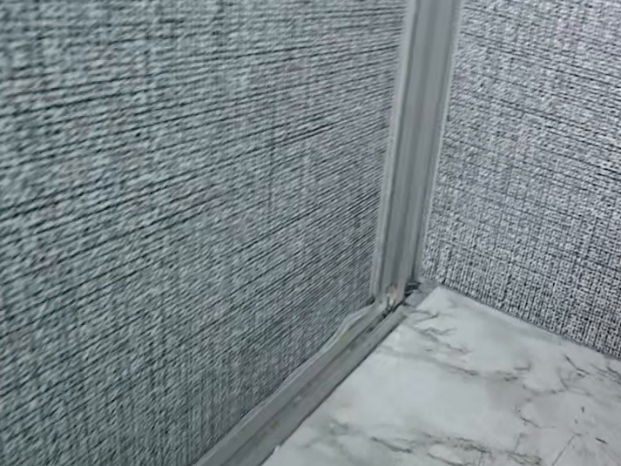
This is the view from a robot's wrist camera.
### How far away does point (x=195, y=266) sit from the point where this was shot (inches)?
Roughly 16.4 in

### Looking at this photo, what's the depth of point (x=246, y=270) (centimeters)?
Roughly 46.2 cm

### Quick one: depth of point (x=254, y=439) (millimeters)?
Roughly 486 mm

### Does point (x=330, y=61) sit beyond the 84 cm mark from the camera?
No

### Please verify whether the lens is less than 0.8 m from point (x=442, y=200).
Yes

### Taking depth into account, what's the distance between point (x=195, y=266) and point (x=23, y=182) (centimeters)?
Roughly 12.7 cm

